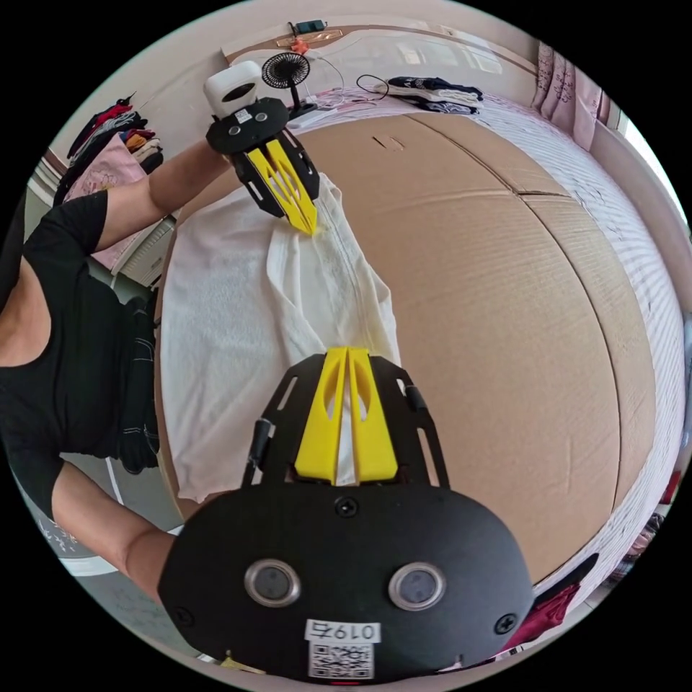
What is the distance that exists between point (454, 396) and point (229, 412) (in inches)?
13.63

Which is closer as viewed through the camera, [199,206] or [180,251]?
[180,251]

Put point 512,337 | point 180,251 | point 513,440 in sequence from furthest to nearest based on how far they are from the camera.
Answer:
point 180,251
point 512,337
point 513,440

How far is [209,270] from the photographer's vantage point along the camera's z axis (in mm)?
369

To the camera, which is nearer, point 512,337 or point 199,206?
point 512,337

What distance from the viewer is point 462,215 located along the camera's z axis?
31.5cm

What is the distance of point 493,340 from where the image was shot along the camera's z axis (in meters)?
0.261

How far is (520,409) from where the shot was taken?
233mm

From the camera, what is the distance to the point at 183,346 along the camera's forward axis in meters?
0.346

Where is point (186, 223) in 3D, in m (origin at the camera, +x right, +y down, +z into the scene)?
(-0.503, -0.404, 0.429)

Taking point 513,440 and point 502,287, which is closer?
point 513,440

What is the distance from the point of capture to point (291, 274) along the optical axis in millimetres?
325

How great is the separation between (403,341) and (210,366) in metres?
0.332

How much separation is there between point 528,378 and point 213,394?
52.0 centimetres

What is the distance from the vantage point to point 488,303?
27.3 centimetres

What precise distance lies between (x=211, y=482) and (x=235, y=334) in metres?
0.267

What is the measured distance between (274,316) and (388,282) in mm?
190

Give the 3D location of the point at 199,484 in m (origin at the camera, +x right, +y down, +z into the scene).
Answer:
(-0.273, 0.239, 0.264)

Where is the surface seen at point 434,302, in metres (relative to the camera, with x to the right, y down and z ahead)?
(0.130, -0.078, 0.288)

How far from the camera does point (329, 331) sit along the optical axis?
28.8 centimetres

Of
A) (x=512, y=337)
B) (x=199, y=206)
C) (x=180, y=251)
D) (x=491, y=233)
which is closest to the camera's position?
(x=512, y=337)

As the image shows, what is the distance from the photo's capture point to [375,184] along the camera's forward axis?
365 millimetres

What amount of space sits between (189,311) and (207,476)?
337mm
